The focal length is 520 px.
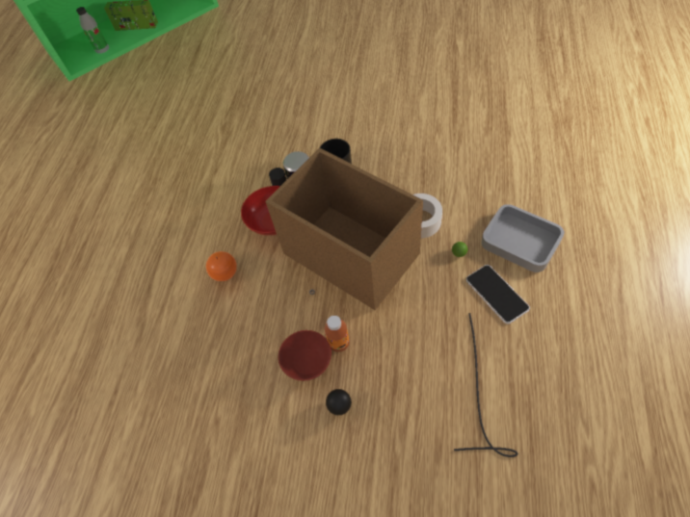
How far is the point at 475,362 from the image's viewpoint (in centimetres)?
118.2

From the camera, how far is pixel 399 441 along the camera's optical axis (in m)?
1.11

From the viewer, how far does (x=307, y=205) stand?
135.9cm

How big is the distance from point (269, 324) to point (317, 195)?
35.9 centimetres

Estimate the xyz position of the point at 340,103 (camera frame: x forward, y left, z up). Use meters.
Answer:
(1.692, 0.014, 0.500)

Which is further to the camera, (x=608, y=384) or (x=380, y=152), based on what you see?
(x=380, y=152)

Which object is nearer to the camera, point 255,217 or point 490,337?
point 490,337

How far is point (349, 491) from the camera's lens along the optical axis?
1.06 meters

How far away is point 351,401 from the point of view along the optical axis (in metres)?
1.13

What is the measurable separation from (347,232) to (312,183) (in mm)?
172

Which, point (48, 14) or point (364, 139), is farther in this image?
point (48, 14)

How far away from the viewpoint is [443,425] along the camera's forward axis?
1118 millimetres

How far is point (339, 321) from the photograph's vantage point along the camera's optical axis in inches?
45.22

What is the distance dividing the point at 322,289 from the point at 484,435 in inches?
20.11

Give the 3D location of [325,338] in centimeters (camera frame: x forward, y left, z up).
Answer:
(120.2, 4.6, -18.4)

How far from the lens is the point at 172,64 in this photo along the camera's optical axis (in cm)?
188.5

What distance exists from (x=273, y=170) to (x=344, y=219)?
0.792 feet
